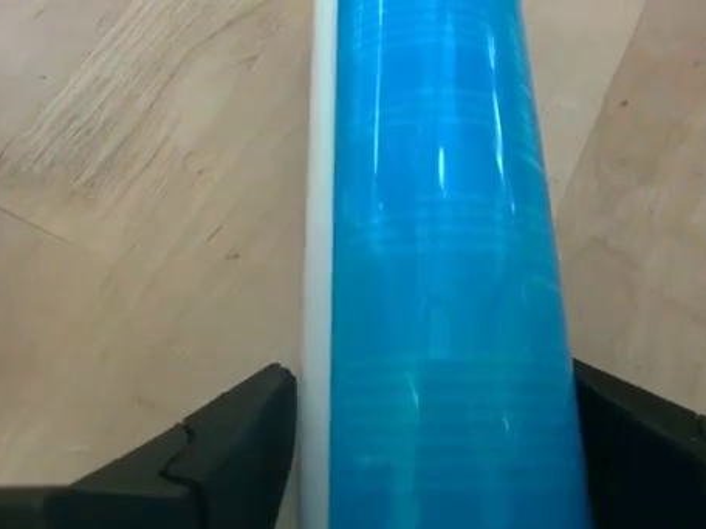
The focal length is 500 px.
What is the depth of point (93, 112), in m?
0.140
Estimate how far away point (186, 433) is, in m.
0.071
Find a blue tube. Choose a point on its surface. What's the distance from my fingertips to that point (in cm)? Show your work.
Where the fingertips would meet: pixel (416, 371), depth ≈ 11.0 cm
Blue tube: pixel (451, 280), depth ≈ 8.0 cm
Forward = object depth − fingertip depth = 8.0 − 11.0 = -3.0 cm
Right of the fingertips ≈ 0.3 cm
Down from the fingertips ≈ -2.0 cm
Distance = √(forward² + right² + down²) = √((-3.0)² + 0.3² + (-2.0)²) = 3.6 cm
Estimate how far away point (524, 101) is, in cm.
9.7
